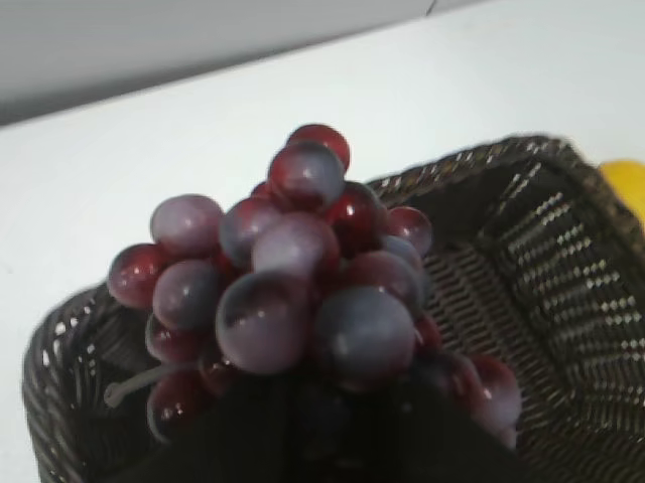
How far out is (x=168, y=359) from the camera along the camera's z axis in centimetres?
11.4

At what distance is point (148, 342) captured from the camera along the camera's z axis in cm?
10.5

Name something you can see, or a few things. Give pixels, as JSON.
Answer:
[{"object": "grape", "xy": [293, 292]}]
